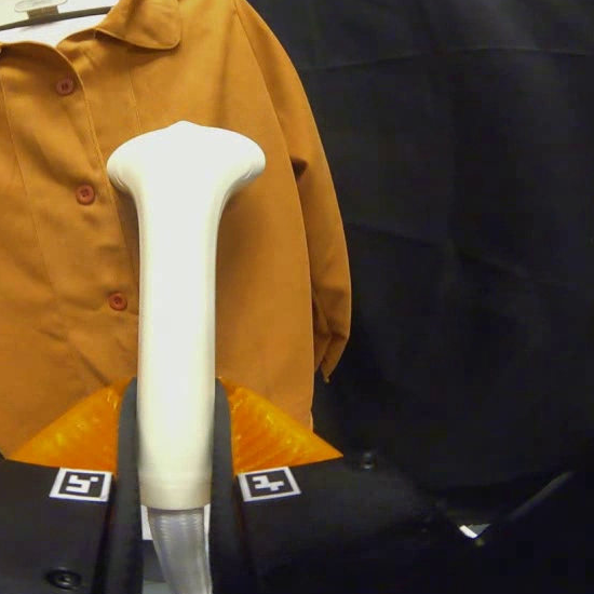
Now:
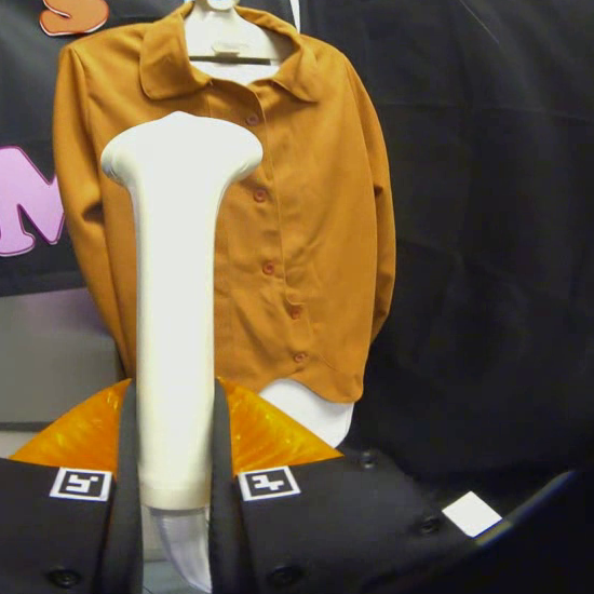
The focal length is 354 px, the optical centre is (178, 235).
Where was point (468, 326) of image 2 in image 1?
[465, 335]
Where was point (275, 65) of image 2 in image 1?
[110, 12]
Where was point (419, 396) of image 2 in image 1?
[410, 415]
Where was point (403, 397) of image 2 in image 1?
[392, 416]
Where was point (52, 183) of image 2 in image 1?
out of view
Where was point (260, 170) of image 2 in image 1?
[80, 158]
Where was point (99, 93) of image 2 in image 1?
out of view
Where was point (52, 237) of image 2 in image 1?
out of view
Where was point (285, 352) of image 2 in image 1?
hidden
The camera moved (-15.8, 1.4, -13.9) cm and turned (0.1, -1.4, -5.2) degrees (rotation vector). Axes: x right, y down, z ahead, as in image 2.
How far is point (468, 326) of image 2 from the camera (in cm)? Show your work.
Same point in image 1: (465, 335)
Lens distortion: too large to triangulate
Depth by eye ≈ 57.9 cm
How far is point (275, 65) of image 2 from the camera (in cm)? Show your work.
Same point in image 1: (110, 12)
Lens distortion: too large to triangulate
Depth by eye ≈ 39.4 cm
